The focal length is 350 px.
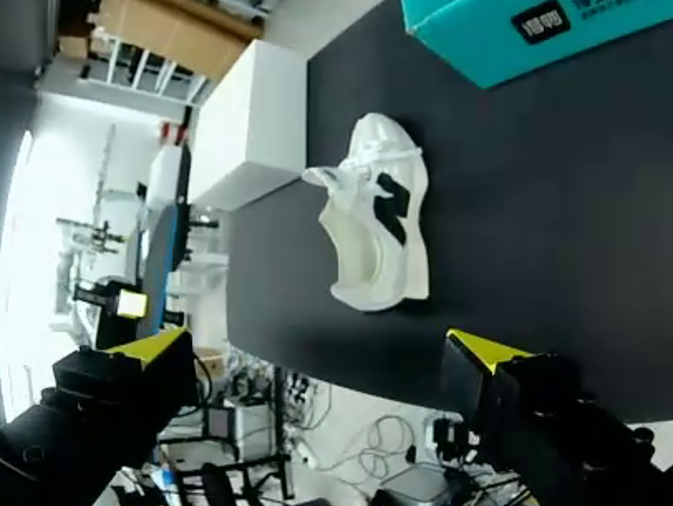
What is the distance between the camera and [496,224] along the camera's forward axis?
1.258 feet

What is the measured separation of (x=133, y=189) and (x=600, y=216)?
4742 mm

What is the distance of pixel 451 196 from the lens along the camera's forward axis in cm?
43.6

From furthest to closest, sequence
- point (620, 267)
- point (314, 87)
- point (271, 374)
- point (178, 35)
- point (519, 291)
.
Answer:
point (178, 35) > point (271, 374) > point (314, 87) > point (519, 291) > point (620, 267)

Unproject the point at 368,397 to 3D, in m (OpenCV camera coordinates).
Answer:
(0.154, 0.676, 1.540)

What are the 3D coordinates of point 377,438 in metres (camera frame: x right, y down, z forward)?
(0.194, 0.869, 1.468)

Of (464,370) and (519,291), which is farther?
(519,291)

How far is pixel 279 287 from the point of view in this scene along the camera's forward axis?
0.752 metres

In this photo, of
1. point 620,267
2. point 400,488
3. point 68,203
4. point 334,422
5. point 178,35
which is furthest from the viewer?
point 68,203

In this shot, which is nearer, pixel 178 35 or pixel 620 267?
pixel 620 267

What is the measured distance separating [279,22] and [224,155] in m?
2.818

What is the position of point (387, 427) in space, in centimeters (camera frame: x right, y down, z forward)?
(23.0, 78.7, 143.3)

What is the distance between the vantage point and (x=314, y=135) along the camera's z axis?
0.694 m

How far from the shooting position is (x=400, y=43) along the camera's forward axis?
517 millimetres

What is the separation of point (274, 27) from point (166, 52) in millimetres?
1276

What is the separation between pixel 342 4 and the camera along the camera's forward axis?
1.979 metres

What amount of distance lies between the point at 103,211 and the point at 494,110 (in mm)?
4396

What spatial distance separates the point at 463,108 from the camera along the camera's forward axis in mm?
422

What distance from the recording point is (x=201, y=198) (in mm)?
852

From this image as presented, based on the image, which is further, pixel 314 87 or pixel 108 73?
pixel 108 73

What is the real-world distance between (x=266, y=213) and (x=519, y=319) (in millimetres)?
627

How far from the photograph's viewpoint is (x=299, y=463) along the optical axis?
6.210ft

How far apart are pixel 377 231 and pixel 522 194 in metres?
0.180
